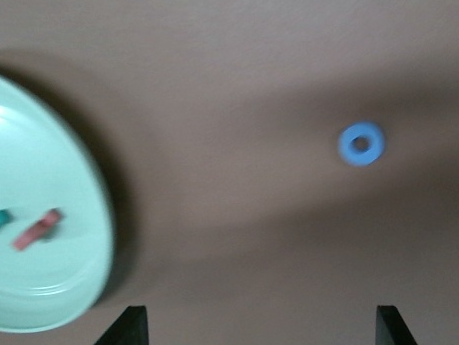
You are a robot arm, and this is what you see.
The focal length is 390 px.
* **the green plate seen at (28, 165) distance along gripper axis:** 10.2 centimetres
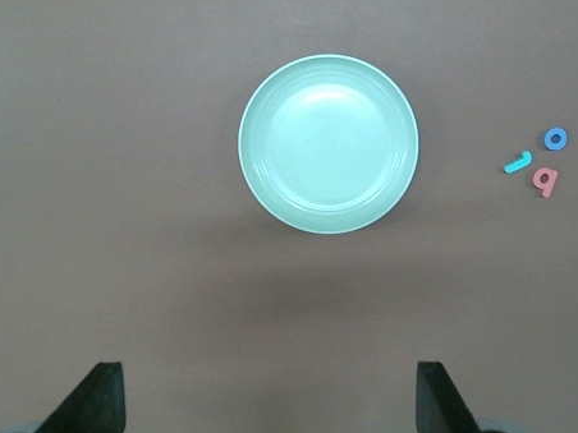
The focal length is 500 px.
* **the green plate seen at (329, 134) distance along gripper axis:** 40.7 centimetres
